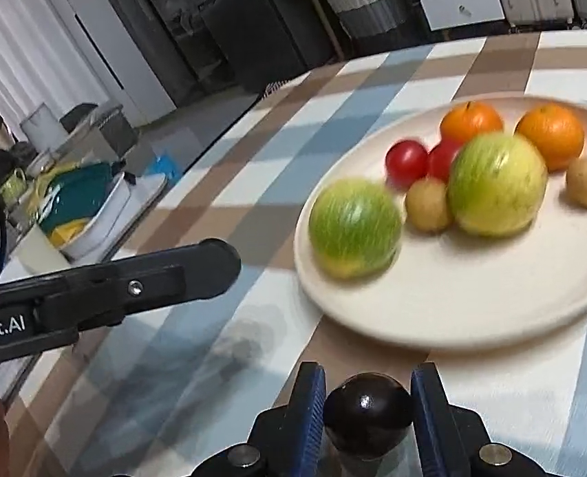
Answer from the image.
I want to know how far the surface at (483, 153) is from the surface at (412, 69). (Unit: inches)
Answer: Best guess: 11.8 in.
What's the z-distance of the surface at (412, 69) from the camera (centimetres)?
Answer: Close to 42.9 cm.
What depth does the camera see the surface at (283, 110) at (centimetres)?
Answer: Estimated at 51.3 cm.
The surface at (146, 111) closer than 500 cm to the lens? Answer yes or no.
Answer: yes
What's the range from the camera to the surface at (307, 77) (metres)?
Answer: I'd estimate 0.581 m.
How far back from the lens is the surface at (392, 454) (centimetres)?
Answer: About 14.7 cm.
